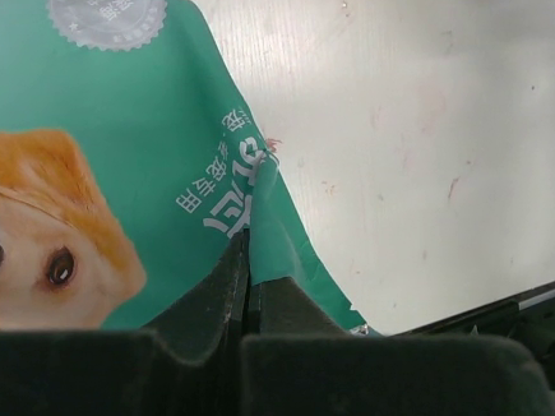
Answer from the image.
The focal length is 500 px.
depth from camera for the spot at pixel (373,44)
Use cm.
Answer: Looks like 49.3 centimetres.
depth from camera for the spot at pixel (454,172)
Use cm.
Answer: Looks like 56.6 centimetres.
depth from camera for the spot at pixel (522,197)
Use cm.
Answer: Looks like 61.8 centimetres.
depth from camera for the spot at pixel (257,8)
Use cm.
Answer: Looks like 43.9 centimetres.
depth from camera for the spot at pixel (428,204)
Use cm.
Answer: Looks like 55.8 centimetres.
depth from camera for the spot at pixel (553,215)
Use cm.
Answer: Looks like 64.8 centimetres.
